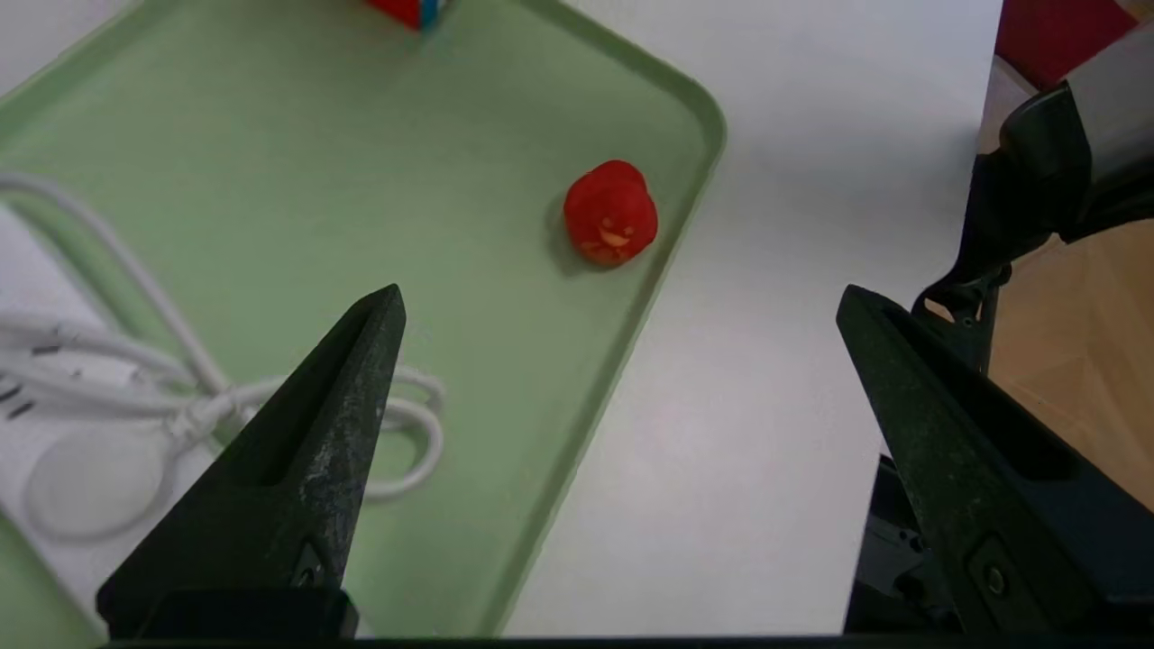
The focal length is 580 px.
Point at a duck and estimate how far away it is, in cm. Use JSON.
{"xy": [610, 214], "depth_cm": 26.4}
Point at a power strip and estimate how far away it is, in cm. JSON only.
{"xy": [50, 400], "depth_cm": 18.0}
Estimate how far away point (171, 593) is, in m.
0.061
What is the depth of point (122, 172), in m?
0.243
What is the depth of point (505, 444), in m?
0.245
